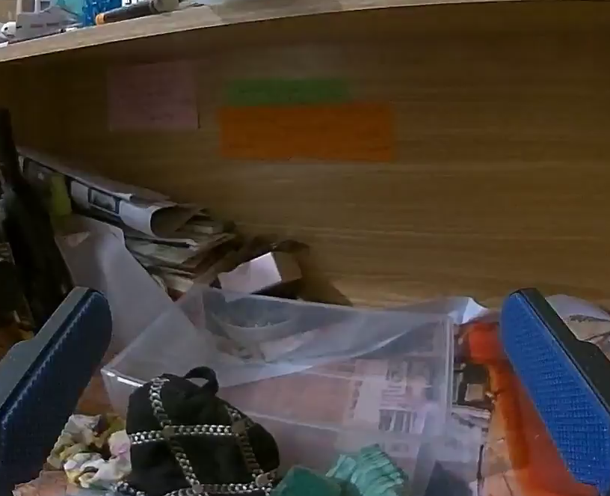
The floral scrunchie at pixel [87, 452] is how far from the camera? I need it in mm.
311 mm
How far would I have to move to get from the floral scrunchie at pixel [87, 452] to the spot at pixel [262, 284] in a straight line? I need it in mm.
252 mm
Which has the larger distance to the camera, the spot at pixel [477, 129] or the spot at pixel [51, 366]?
The spot at pixel [477, 129]
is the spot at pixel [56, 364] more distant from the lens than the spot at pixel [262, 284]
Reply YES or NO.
NO
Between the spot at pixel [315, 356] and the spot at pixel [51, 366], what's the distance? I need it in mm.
398 mm
